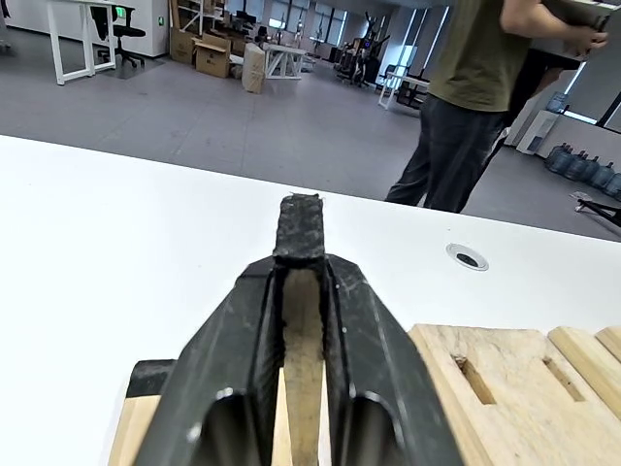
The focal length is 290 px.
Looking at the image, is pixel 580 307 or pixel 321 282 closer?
pixel 321 282

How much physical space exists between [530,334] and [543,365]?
0.110ft

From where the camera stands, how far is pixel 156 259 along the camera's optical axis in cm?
27.0

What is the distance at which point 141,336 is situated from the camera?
20.9 cm

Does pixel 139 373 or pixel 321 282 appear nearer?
pixel 321 282

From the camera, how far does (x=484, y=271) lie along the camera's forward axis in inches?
15.70

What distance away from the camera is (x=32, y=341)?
188 mm

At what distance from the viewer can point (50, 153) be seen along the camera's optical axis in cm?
36.3

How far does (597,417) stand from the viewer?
0.214 m

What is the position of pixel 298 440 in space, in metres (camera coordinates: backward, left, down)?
(-0.095, 0.004, 0.062)

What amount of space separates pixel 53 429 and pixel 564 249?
707 millimetres

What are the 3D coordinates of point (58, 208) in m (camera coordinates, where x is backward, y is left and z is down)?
(-0.292, 0.249, -0.039)

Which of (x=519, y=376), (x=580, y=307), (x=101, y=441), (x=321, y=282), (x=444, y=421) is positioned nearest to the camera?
(x=444, y=421)

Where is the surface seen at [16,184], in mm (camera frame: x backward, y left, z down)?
(-303, 305, -66)

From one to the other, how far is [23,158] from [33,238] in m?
0.161

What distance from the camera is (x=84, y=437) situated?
15.7 centimetres

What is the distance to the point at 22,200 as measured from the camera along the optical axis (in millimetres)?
287

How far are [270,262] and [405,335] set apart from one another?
0.038m

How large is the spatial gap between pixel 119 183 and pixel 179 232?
0.114 meters

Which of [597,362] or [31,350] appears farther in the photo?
[597,362]

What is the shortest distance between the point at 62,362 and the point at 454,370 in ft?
0.867

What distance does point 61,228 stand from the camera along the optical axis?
271 mm

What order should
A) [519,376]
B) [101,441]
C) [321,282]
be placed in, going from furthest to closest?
[519,376]
[101,441]
[321,282]
